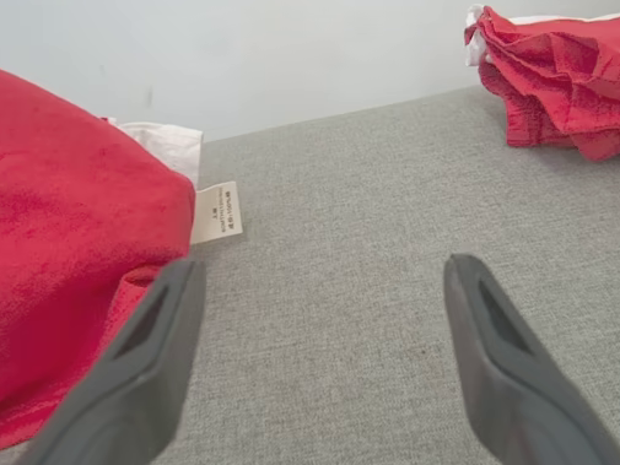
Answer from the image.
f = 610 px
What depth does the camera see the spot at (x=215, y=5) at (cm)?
Somewhere near 55.4 cm.
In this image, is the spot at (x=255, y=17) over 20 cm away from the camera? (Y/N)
Y.
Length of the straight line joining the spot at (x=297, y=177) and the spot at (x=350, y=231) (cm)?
They're about 7.6 cm apart.
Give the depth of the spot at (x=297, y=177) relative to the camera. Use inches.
Approximately 13.8 in.
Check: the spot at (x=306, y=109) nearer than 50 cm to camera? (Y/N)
N.
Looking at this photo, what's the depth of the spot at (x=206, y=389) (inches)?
Roughly 8.7 in.
